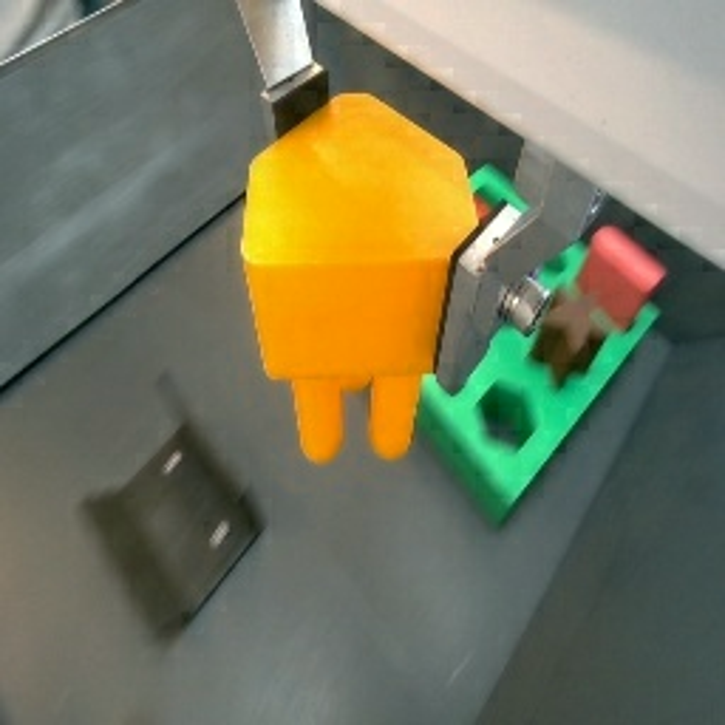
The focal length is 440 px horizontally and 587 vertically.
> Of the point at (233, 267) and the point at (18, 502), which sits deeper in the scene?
point at (233, 267)
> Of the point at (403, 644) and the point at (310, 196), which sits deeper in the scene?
point at (403, 644)
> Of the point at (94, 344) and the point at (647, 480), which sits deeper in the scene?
point at (94, 344)
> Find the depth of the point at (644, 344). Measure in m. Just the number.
0.483
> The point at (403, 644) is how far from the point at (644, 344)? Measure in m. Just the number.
0.358
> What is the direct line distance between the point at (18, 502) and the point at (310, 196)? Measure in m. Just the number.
0.450
